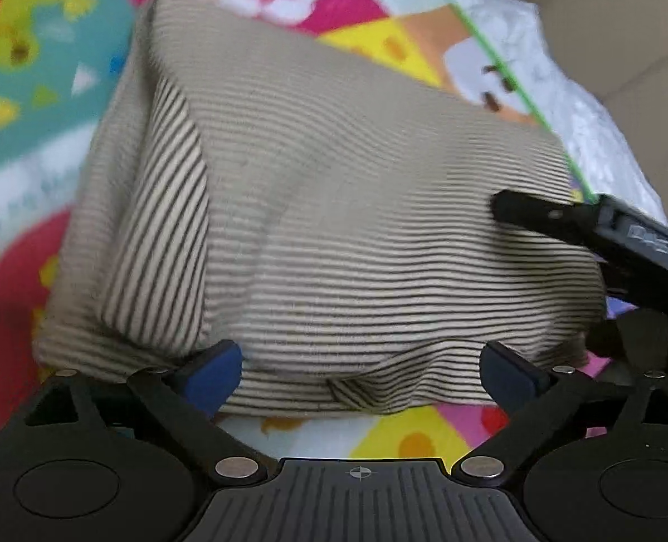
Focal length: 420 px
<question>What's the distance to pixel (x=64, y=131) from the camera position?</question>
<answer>roughly 14.6 cm</answer>
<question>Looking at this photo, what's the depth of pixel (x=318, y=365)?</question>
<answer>roughly 14.3 cm</answer>
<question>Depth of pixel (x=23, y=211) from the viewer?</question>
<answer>roughly 13.1 cm</answer>
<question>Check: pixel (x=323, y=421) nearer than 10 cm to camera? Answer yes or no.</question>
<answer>no</answer>
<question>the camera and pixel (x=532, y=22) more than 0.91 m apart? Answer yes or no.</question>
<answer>no</answer>
